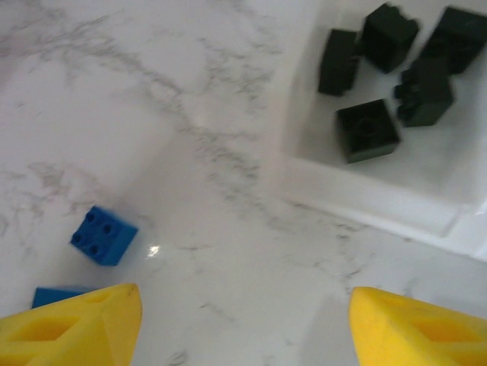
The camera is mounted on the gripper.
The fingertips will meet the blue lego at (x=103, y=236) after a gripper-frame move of 9.7 cm left, 4.5 cm down and 10.0 cm forward.
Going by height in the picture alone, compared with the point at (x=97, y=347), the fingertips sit higher.
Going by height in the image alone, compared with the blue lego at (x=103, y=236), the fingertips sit lower.
